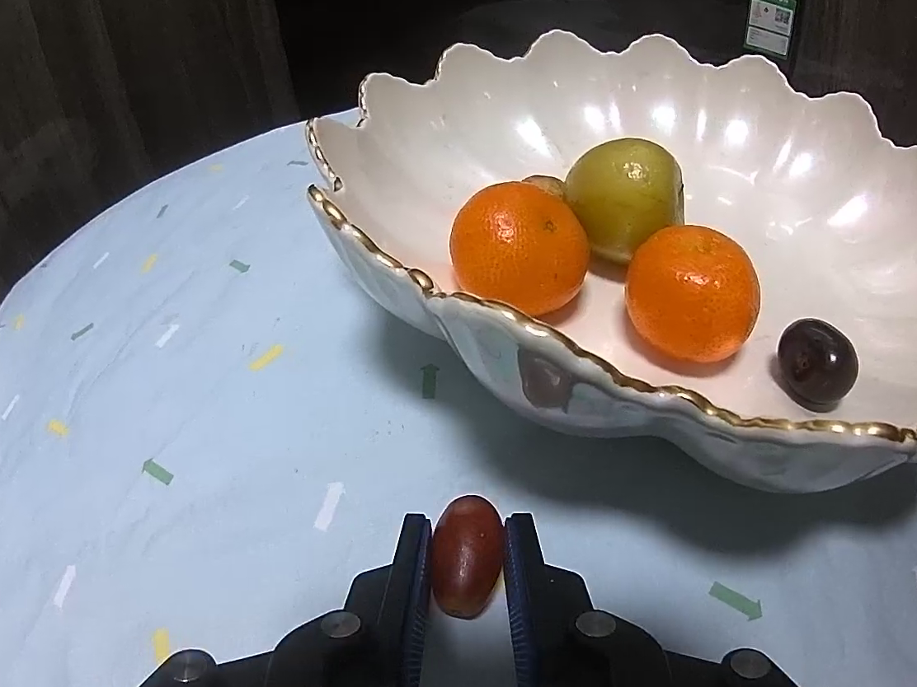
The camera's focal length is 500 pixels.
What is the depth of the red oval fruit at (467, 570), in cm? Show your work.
True size ≈ 3.1 cm
Opposite edges: (467, 495), (467, 618)
Size in the image = 618 - 495 = 123 px
Distance from the camera = focal length × true size / size in the image = 500 × 3.1 / 123 = 12.6 cm
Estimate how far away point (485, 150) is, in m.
0.226
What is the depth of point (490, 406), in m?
0.154
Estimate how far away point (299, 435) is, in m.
0.151
